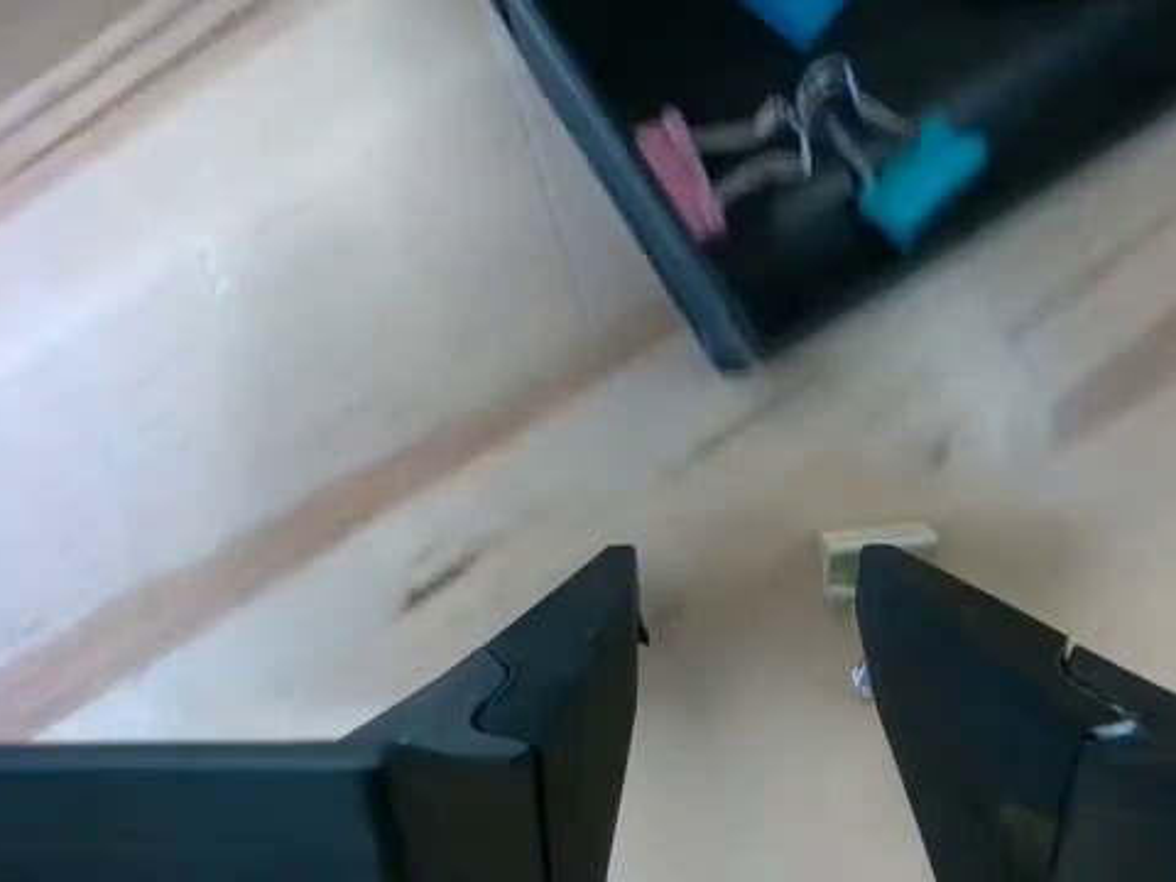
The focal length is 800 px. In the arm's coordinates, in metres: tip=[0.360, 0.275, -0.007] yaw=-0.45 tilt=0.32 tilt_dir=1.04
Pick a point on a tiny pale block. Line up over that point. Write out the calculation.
Tiny pale block: pixel (841, 545)
Where the gripper would land: (761, 580)
Gap right in the image ≈ 0.011 m
Gap up in the image ≈ 0.004 m
Image right, in the arm's axes = (cos(yaw), sin(yaw)) = (cos(-0.45), sin(-0.45)) = (0.900, -0.435)
Image up, in the arm's axes = (-sin(yaw), cos(yaw)) = (0.435, 0.900)
Move = gap right × image right + gap up × image up = 0.011 × (0.900, -0.435) + 0.004 × (0.435, 0.900) = (0.012, -0.001) m
Goal = tip + move = (0.360, 0.275) + (0.012, -0.001) = (0.372, 0.274) m
Length of the move = √(0.012² + (-0.001)²) = 0.012 m
Lined up before the move (within 0.02 m)? 0.012 < 0.02, so yes
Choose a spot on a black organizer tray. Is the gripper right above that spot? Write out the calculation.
Black organizer tray: pixel (981, 202)
Where the gripper would land: (761, 580)
Gap right in the image ≈ 0.029 m
Gap up in the image ≈ 0.052 m
Image right, in the arm's axes = (cos(yaw), sin(yaw)) = (cos(-0.45), sin(-0.45)) = (0.900, -0.435)
Image up, in the arm's axes = (-sin(yaw), cos(yaw)) = (0.435, 0.900)
Move = gap right × image right + gap up × image up = 0.029 × (0.900, -0.435) + 0.052 × (0.435, 0.900) = (0.049, 0.034) m
Goal = tip + move = (0.360, 0.275) + (0.049, 0.034) = (0.409, 0.309) m
Length of the move = √(0.049² + 0.034²) = 0.060 m
Lined up (within 0.02 m)? 0.060 ≥ 0.02, so no
